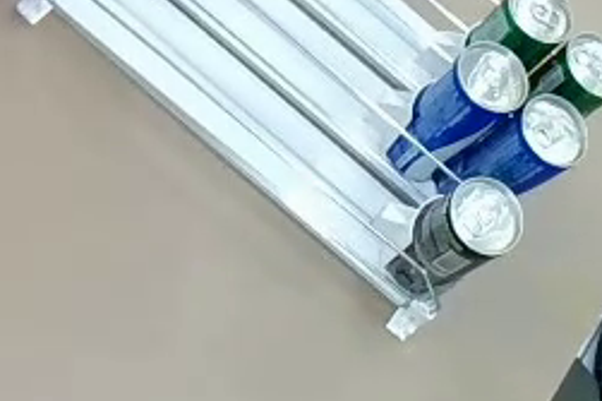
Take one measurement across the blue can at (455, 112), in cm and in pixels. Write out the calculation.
Real span ≈ 4.6 cm
Edges: (428, 85), (475, 132)
Apparent span = √((475 − 428)² + (132 − 85)²) = 66 px
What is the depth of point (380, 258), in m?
0.64
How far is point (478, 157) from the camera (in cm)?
60.5
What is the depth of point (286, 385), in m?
0.59
